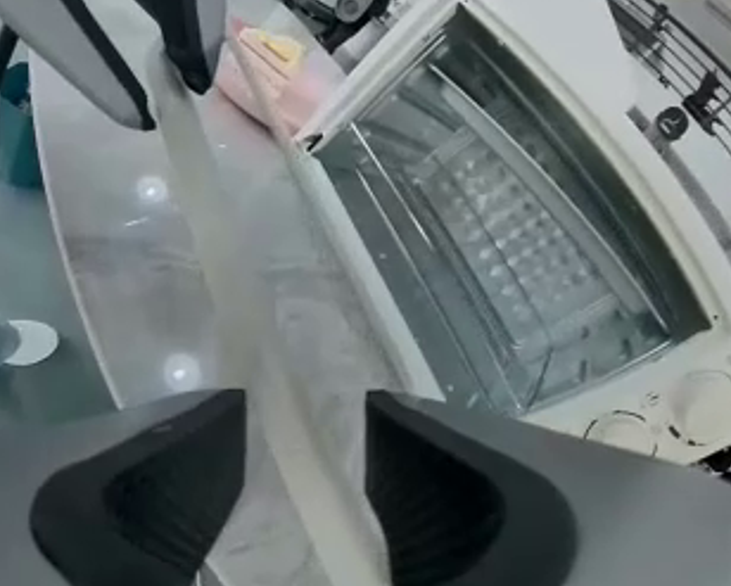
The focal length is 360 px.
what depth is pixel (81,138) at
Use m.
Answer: 0.192 m
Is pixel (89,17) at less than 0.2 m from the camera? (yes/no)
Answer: yes
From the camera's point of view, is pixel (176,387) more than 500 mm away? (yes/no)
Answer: no
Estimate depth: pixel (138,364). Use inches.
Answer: 6.9 in
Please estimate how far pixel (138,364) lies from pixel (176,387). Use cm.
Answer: 2.5 cm
